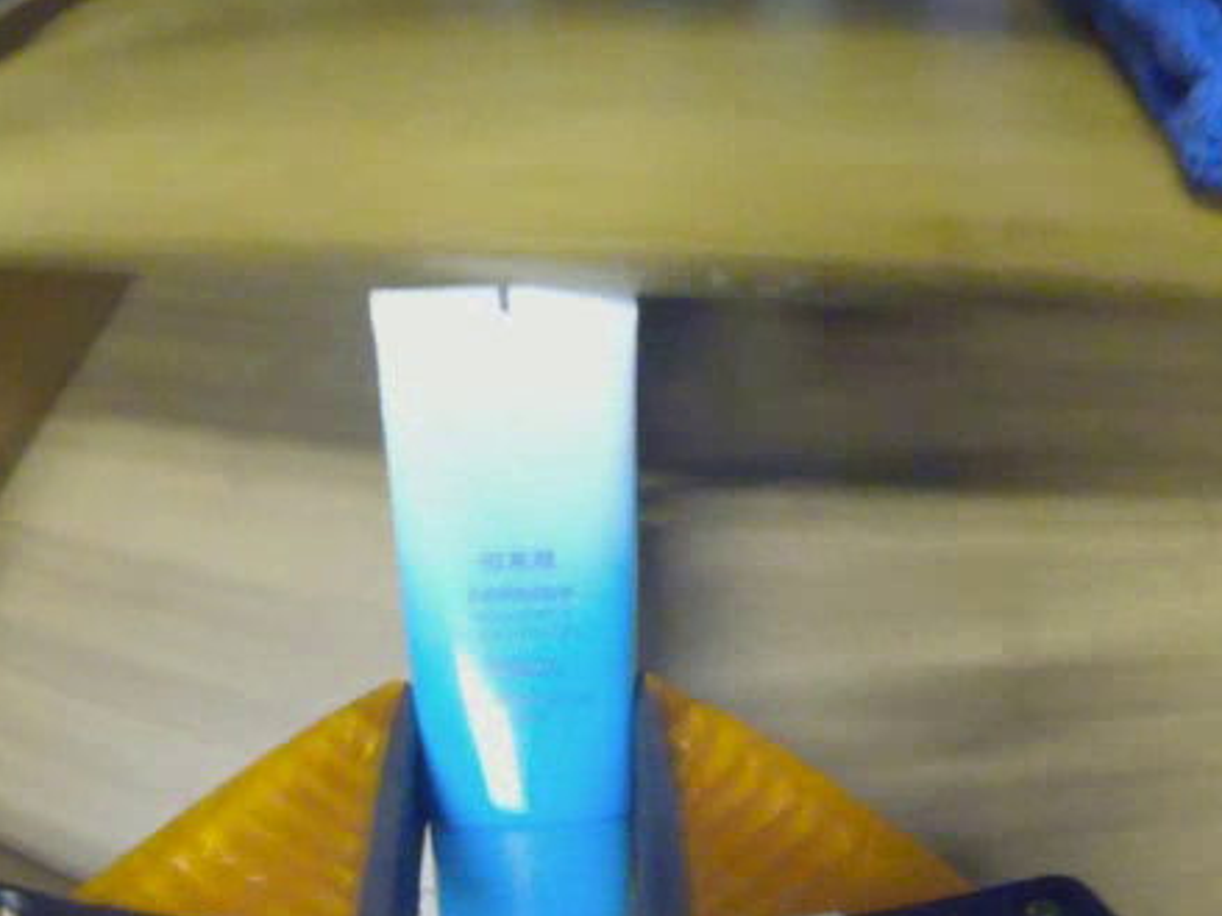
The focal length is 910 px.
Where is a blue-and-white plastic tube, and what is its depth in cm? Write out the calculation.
Pixel: (508, 572)
Edges: (402, 611), (636, 611)
Size in pixels = 636 - 402 = 234 px
Actual size: about 3.4 cm
Distance = focal length * actual size / size in pixels = 910 * 3.4 / 234 = 13.2 cm
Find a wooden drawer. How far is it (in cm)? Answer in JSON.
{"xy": [677, 627], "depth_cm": 22.7}
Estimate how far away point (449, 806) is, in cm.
11.7
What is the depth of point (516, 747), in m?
0.12
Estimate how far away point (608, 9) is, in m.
0.24
